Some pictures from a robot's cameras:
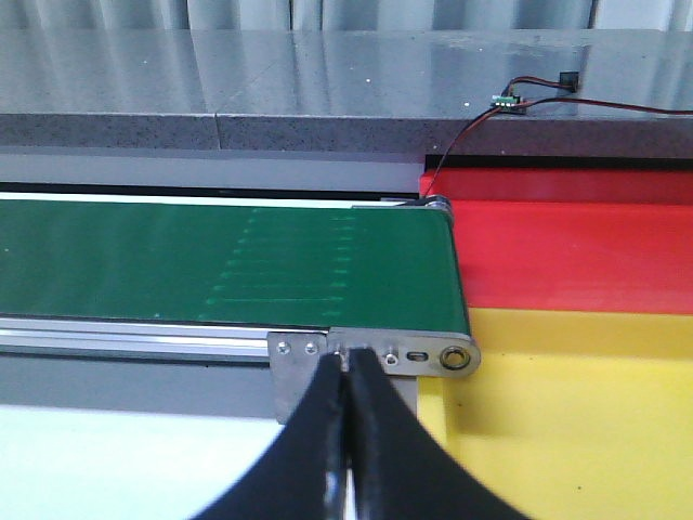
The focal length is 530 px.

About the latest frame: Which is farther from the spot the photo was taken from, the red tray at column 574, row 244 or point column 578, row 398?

the red tray at column 574, row 244

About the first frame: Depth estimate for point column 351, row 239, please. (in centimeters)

~37.7 cm

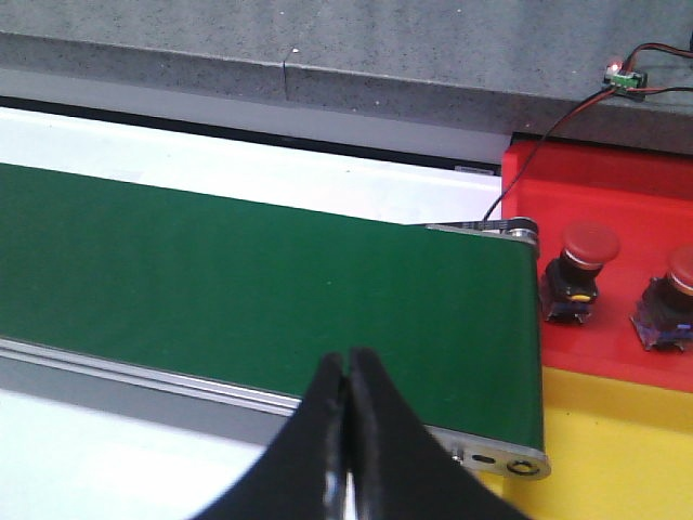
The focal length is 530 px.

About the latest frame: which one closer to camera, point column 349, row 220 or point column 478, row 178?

point column 349, row 220

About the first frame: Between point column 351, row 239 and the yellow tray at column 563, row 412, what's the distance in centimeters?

~17.3 cm

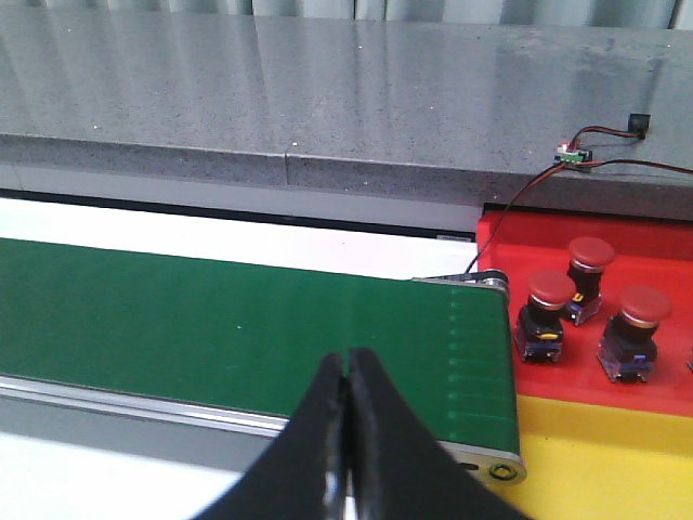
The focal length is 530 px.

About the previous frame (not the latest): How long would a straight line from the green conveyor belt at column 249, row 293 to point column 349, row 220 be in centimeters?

~9.2 cm

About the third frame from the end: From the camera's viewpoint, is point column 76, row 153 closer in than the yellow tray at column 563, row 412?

no

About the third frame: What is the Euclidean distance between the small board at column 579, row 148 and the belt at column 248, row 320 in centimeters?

~39.8 cm

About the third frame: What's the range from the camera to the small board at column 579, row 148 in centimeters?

~57.4 cm

